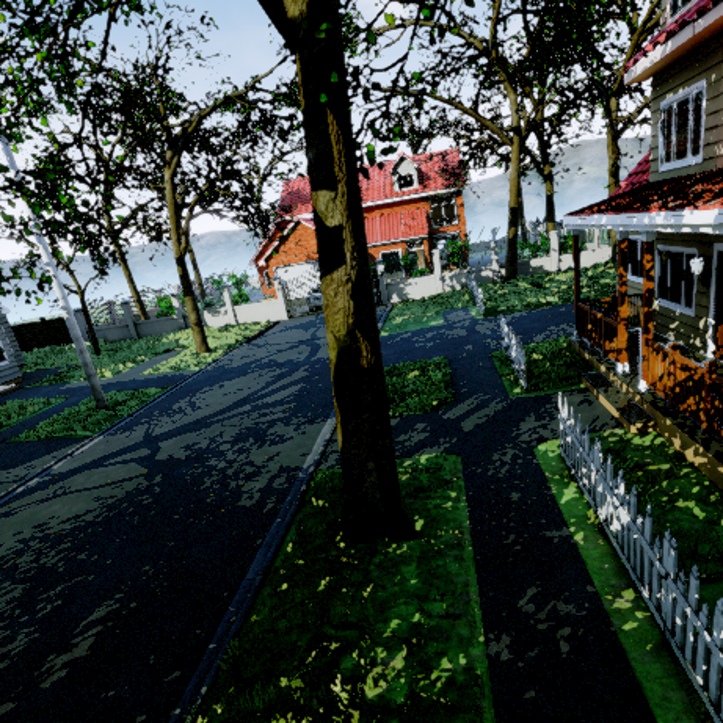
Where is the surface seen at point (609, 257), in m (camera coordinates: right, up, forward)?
(14.00, 5.69, 28.34)

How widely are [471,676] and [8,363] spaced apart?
25.6 m

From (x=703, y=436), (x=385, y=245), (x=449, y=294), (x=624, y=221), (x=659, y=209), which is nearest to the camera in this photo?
(x=703, y=436)

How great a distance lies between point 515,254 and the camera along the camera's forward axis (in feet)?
91.1

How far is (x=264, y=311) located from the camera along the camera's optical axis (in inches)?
1247

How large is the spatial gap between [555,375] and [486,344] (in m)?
4.92

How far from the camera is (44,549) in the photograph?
8.36 meters

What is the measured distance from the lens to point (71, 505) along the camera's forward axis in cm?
993

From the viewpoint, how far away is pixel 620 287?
965cm

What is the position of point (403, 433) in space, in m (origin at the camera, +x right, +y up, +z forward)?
(0.90, -1.53, 10.27)

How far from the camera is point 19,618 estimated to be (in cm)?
661

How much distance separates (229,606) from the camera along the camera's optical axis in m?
6.11

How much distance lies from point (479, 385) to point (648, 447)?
507cm

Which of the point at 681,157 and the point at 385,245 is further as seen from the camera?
the point at 385,245

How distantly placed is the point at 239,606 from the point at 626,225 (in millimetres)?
8591

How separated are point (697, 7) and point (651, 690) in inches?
423

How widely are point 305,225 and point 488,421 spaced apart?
1194 inches

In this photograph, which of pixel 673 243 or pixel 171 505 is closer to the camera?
pixel 171 505

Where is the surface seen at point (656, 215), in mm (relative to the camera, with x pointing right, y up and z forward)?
(4337, 2101, 7411)

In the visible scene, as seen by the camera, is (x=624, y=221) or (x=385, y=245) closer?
(x=624, y=221)

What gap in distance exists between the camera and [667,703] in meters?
3.66

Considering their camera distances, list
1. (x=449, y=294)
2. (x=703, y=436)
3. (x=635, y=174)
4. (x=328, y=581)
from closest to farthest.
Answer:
(x=328, y=581) < (x=703, y=436) < (x=635, y=174) < (x=449, y=294)

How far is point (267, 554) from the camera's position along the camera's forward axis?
7.07m
